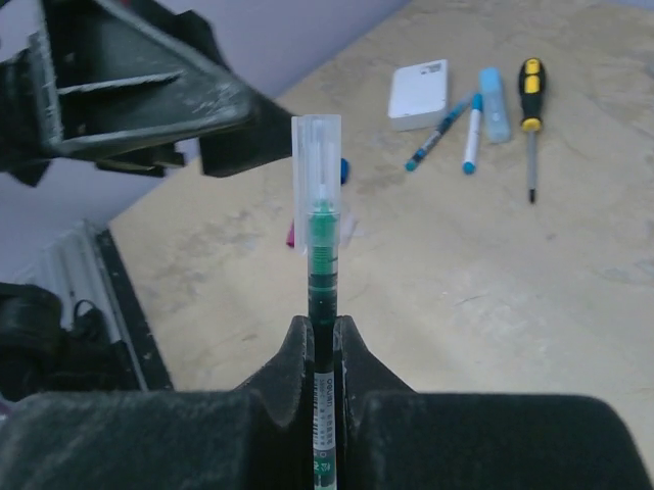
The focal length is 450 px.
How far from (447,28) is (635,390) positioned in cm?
54.6

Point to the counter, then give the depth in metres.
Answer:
[554, 306], 0.362 metres

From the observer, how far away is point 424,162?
1.673 ft

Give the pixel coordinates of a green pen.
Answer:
(324, 267)

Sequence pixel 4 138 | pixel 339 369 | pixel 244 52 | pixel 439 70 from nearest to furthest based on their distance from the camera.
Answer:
1. pixel 339 369
2. pixel 4 138
3. pixel 439 70
4. pixel 244 52

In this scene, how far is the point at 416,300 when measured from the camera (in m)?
0.41

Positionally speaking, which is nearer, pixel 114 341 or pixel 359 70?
pixel 114 341

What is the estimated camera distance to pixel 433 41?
646mm

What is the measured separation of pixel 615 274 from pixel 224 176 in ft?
1.05

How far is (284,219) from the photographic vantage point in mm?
537

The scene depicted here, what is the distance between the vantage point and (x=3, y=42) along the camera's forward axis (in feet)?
1.67

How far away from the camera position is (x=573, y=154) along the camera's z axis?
44.4cm

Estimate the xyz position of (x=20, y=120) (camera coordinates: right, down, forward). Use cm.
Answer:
(-16.0, -6.5, 23.2)

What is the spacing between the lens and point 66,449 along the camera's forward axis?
0.03 m

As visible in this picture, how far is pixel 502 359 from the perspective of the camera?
35.3 cm

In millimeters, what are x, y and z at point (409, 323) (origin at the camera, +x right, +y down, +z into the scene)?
(74, 71, 401)

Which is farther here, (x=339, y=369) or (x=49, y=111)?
(x=49, y=111)

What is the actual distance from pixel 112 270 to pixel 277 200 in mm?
248

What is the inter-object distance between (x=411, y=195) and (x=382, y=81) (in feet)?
0.75
